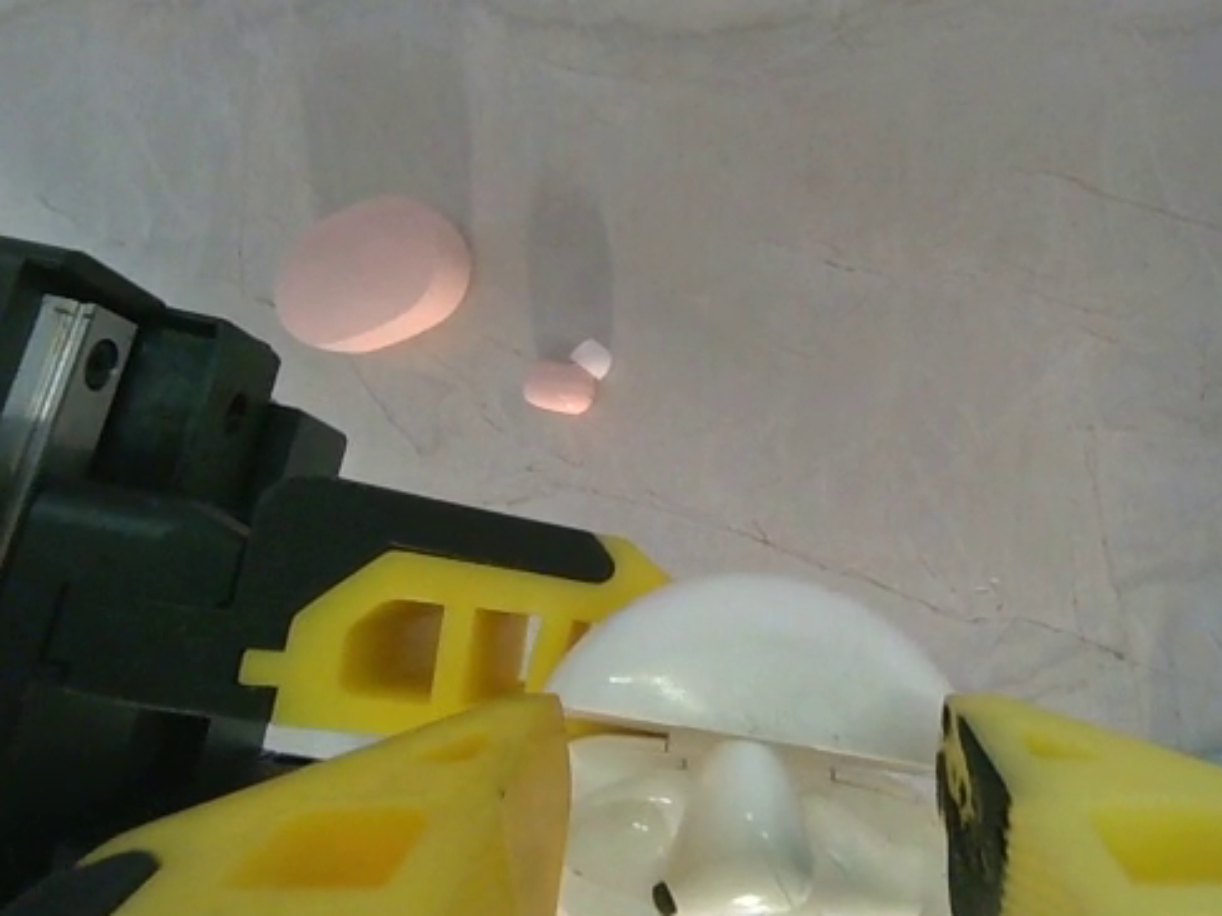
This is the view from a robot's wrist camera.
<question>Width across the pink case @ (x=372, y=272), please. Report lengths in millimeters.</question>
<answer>Roughly 43 mm</answer>
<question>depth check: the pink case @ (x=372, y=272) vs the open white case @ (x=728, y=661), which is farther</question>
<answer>The pink case</answer>
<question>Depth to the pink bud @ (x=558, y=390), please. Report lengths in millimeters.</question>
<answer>Roughly 287 mm</answer>
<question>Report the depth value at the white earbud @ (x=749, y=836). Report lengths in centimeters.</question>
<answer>Roughly 9.3 cm</answer>
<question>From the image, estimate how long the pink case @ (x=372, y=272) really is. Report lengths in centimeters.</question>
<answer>Roughly 6.1 cm</answer>
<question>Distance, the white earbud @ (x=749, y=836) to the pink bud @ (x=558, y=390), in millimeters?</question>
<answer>Roughly 205 mm</answer>
